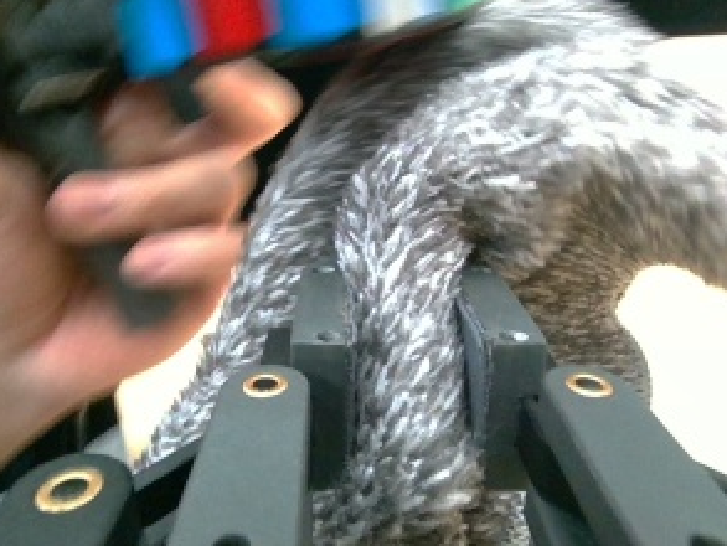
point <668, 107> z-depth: 91 millimeters.
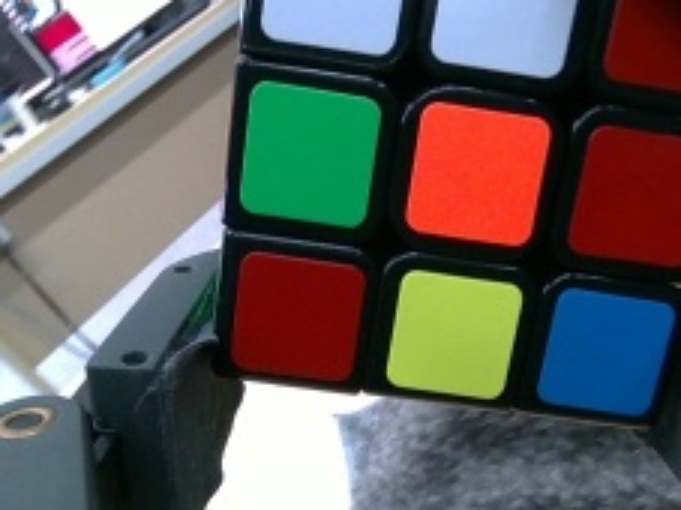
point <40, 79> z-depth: 1948 millimeters.
